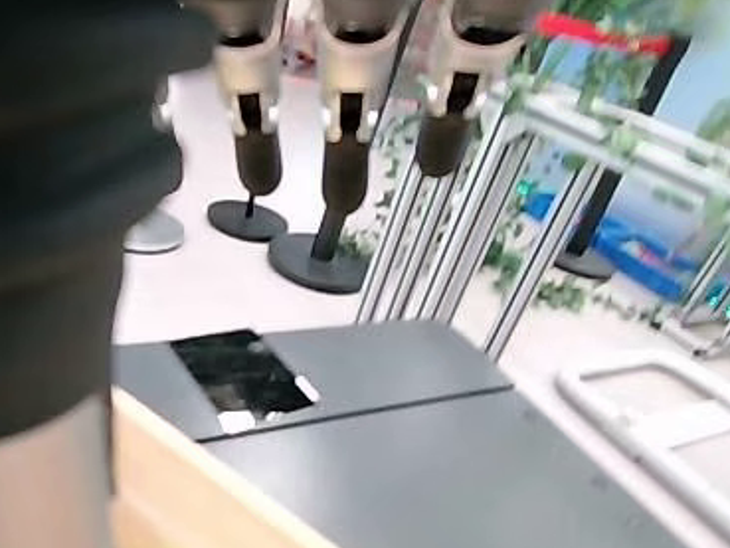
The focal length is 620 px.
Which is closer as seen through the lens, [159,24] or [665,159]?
[159,24]

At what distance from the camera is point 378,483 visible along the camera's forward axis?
0.56 metres

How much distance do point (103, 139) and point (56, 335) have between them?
19 millimetres

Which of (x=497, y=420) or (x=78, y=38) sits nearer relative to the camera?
(x=78, y=38)

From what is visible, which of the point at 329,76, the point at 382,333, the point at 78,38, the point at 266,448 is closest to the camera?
the point at 78,38

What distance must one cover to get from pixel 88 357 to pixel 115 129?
23 mm

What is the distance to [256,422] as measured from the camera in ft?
1.88

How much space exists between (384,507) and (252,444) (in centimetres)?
12.8

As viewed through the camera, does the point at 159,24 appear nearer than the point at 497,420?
Yes

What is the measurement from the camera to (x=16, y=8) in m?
0.04

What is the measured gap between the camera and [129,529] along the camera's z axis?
1.199 ft

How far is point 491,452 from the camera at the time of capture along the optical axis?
0.66m

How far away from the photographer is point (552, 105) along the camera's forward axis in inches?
39.58

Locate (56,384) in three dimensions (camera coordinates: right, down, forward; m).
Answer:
(-0.030, 0.011, 0.058)

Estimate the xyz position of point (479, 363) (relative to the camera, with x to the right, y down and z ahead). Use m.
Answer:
(0.139, 0.112, 0.800)

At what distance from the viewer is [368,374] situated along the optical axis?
0.71 meters

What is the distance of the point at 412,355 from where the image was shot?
2.521 feet

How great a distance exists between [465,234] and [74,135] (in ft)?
3.69

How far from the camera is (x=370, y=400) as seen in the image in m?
0.67

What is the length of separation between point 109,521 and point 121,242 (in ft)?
0.12

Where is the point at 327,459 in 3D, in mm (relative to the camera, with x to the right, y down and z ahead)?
(-33, 170, 561)

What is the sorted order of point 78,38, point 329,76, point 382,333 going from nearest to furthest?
point 78,38, point 329,76, point 382,333

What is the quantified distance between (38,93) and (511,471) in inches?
25.62
